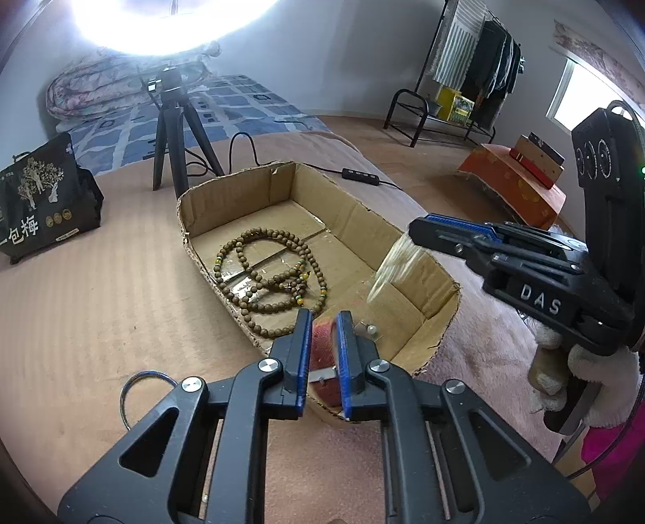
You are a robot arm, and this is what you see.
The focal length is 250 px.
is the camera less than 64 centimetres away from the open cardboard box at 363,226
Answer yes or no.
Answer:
yes
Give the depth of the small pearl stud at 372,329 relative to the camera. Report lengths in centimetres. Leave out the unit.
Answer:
22.2
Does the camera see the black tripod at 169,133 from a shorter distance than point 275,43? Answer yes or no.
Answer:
yes
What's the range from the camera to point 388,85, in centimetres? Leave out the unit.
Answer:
167.1
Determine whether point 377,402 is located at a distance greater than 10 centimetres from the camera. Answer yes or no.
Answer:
no
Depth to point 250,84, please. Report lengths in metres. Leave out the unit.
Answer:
0.924
